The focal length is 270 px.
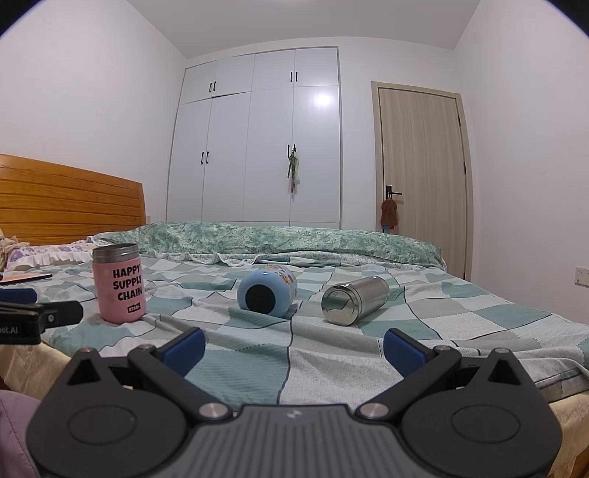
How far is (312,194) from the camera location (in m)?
2.303

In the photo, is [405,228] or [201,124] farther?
[201,124]

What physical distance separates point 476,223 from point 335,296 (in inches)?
91.92

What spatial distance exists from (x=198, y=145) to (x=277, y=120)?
2.728 ft

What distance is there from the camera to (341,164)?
2.244 metres

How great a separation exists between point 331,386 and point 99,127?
230.4cm

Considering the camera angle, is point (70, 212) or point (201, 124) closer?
point (70, 212)

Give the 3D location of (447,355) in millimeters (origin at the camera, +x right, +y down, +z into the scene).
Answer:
(51, 31, 80)

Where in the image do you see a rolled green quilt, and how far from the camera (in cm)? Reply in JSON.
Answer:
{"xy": [295, 239], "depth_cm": 117.7}

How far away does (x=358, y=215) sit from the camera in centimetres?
226.0

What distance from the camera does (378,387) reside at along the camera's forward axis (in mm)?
196

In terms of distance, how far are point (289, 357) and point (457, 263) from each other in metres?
2.392

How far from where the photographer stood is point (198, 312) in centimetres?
42.1

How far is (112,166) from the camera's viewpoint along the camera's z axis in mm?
1718

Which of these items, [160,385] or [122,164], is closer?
[160,385]

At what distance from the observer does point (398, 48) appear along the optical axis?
202.2 cm

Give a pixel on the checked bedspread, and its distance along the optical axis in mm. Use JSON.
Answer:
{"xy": [460, 331], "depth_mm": 311}

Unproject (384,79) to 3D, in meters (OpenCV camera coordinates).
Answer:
(0.835, -1.784, 2.095)

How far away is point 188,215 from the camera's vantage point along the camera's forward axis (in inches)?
98.96
